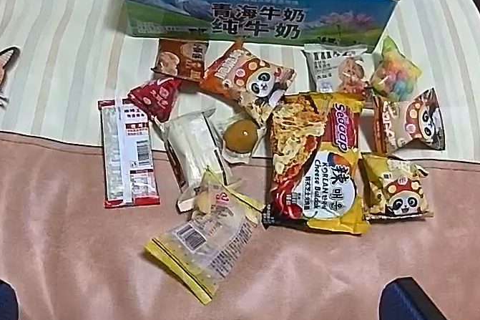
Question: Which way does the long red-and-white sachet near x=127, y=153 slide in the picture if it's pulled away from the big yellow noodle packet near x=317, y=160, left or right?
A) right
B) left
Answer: B

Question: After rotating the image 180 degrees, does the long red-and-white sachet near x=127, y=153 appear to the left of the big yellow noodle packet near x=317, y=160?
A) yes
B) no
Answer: B

